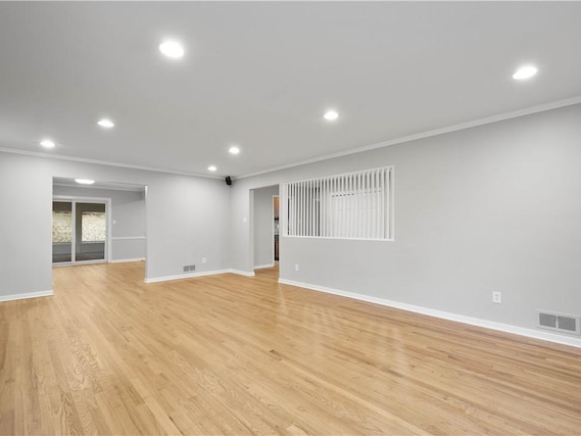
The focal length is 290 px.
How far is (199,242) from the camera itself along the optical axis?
22.9 feet

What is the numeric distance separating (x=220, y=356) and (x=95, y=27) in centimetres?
267

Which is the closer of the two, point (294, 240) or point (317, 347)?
point (317, 347)

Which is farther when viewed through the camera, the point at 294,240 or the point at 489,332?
the point at 294,240

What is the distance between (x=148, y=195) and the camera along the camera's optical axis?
623cm

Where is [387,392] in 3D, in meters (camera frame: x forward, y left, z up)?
(2.05, -0.71, -1.27)

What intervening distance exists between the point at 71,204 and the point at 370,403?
33.9 ft

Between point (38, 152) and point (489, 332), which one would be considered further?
point (38, 152)

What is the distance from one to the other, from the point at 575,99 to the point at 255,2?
3200 mm

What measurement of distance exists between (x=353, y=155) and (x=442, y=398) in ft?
12.0

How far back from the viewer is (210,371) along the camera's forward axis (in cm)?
242

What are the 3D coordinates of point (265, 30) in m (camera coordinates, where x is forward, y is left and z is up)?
(1.83, 0.15, 1.19)

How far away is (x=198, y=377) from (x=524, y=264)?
3.44 metres

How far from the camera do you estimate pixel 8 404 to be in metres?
2.02

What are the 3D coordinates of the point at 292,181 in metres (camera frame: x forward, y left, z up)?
(5.91, -0.05, 0.76)

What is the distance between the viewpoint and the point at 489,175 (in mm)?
3273

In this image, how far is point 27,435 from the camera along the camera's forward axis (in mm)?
1713

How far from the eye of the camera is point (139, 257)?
10.1 m

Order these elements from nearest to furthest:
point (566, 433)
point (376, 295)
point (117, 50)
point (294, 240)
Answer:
point (566, 433)
point (117, 50)
point (376, 295)
point (294, 240)

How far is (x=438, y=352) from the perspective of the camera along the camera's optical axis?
266 centimetres

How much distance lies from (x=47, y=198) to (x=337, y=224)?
5.05 m

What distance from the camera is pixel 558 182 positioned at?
2.84m

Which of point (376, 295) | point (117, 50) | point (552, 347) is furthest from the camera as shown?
point (376, 295)
